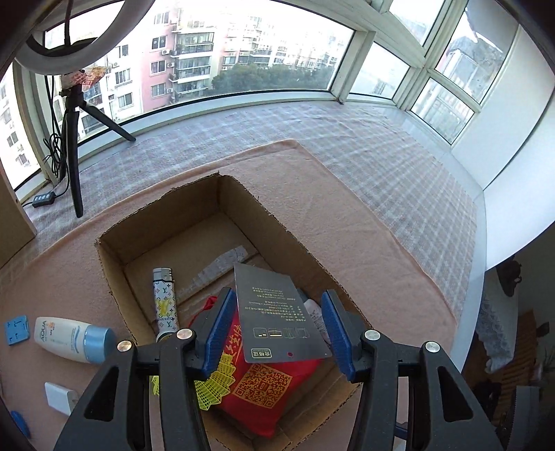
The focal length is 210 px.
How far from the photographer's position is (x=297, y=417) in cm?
15.0

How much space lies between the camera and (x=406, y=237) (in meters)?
0.35

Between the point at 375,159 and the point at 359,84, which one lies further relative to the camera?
the point at 359,84

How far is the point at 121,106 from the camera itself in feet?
0.94

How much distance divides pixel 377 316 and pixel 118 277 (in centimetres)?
31.6

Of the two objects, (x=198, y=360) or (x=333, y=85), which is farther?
(x=333, y=85)

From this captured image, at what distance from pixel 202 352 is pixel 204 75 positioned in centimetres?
52.2

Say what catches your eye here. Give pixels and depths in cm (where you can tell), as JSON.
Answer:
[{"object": "sunscreen bottle", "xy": [69, 338]}, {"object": "blue tile", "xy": [16, 329]}, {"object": "cardboard box", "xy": [114, 256], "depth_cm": 18.3}, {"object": "patterned lighter", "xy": [164, 301], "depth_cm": 18.4}, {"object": "white charger plug", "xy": [59, 399]}, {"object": "pink mat", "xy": [364, 263], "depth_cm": 29.3}]

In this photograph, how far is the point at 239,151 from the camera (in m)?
0.36

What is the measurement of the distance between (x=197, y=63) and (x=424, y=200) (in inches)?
24.85

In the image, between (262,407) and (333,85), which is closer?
(262,407)

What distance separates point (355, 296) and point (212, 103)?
19.56 inches

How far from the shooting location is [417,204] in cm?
42.8

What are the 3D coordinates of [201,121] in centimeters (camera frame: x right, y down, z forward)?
(-16.9, -25.3, 39.8)

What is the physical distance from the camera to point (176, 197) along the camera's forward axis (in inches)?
8.24

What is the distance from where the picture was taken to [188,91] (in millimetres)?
368

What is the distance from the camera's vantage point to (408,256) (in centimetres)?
32.2

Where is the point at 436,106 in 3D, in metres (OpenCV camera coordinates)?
(0.981, -0.807, 0.861)
